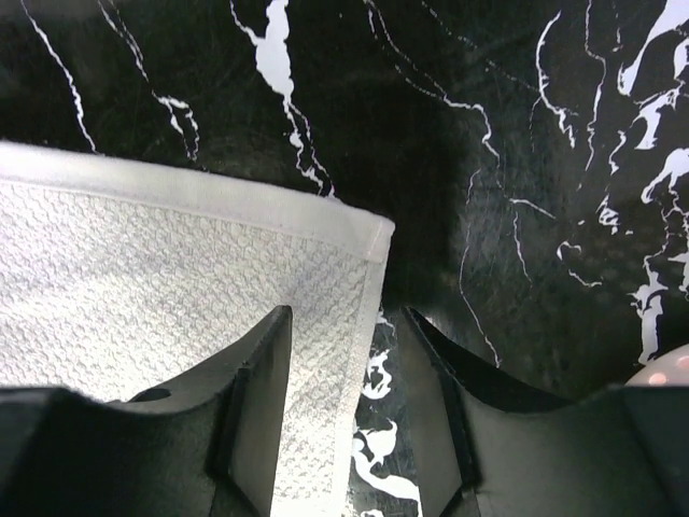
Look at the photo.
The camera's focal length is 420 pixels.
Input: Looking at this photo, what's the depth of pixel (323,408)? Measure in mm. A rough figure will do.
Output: 174
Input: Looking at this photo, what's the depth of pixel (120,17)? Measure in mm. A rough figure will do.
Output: 130
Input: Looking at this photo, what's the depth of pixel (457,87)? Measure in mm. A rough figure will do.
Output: 133
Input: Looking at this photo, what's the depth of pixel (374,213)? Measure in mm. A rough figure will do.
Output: 147
